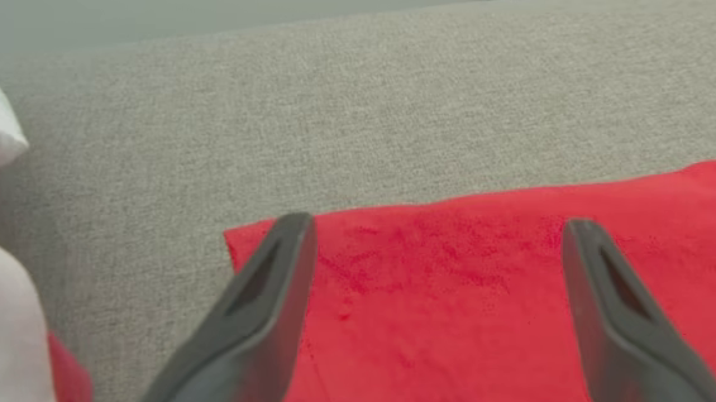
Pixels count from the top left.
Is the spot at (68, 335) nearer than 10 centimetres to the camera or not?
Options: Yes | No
No
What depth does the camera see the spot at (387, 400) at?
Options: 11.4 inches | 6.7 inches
6.7 inches
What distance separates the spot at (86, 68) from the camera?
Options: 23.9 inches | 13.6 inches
13.6 inches
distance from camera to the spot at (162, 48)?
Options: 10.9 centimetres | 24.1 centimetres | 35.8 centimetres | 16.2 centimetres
35.8 centimetres
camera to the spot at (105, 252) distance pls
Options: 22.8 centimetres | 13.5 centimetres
22.8 centimetres
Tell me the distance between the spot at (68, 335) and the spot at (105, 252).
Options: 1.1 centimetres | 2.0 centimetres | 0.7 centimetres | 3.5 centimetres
3.5 centimetres
